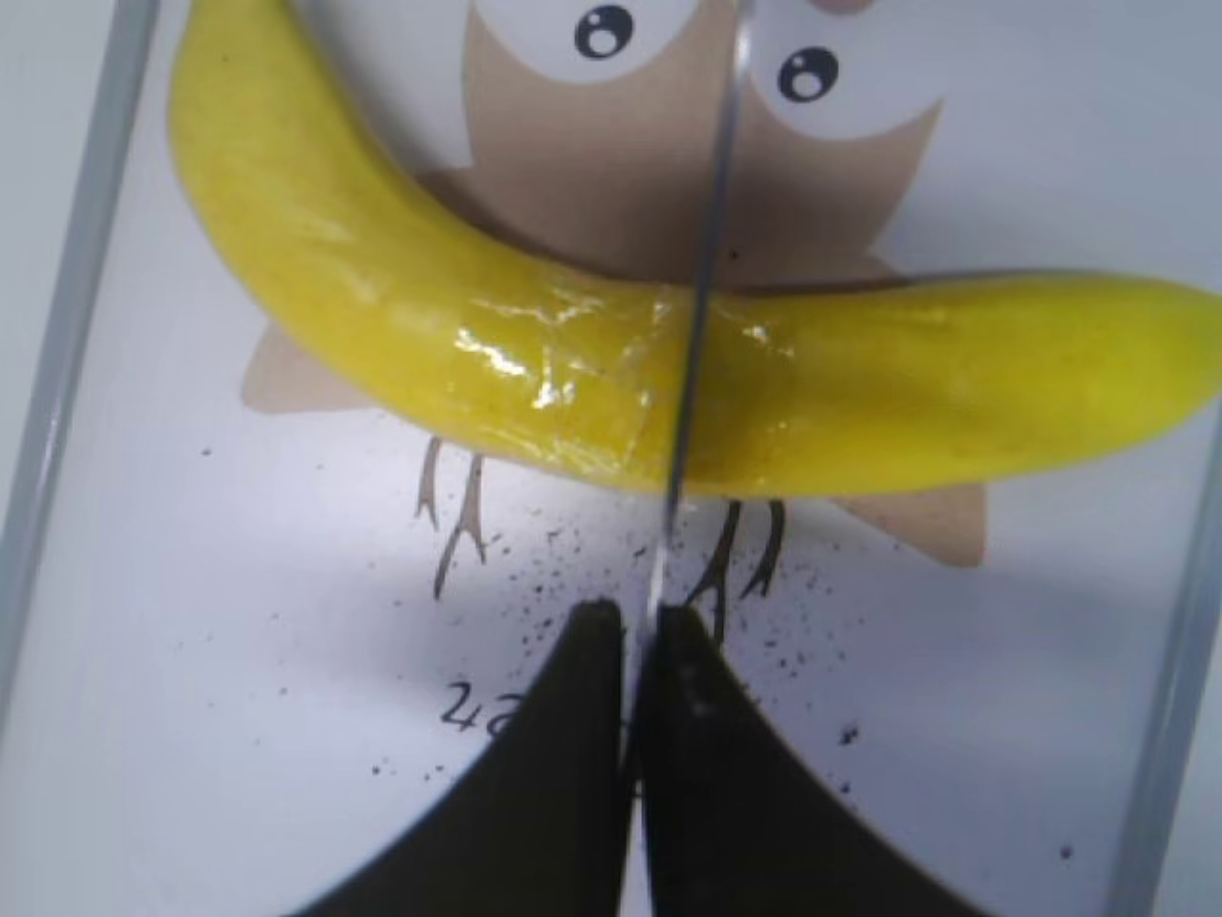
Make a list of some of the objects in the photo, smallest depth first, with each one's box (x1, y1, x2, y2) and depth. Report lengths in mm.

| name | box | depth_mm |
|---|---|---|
| yellow banana | [170, 0, 1222, 497] | 136 |
| white owl tray | [0, 0, 1222, 917] | 171 |

